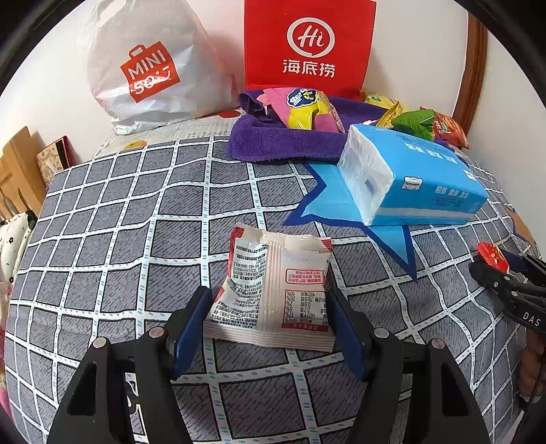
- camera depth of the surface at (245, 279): 0.11 m
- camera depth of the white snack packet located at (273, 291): 0.11 m
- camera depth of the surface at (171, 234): 0.15 m
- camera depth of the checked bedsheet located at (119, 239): 0.14 m
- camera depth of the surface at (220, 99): 0.31 m
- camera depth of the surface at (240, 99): 0.31 m
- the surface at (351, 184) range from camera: 0.18 m
